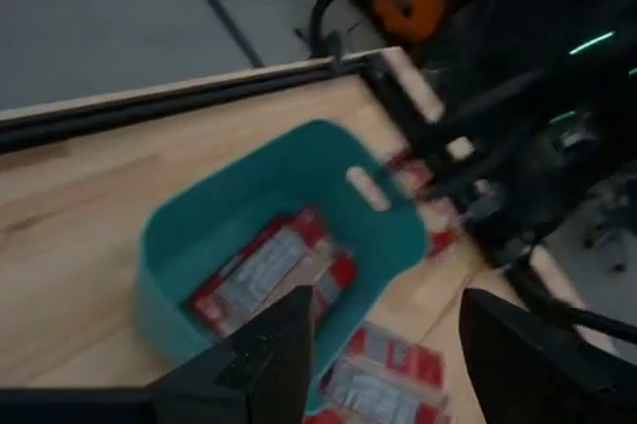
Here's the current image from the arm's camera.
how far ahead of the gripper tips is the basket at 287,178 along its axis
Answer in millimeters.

399

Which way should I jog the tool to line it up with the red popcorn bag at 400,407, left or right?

right

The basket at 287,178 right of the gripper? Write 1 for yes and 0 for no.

0

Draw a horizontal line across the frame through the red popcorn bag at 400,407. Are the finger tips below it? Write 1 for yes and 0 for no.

0

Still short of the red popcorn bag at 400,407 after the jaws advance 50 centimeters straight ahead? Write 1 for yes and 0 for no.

0

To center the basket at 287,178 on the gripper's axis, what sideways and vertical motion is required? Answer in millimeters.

left: 86 and down: 59

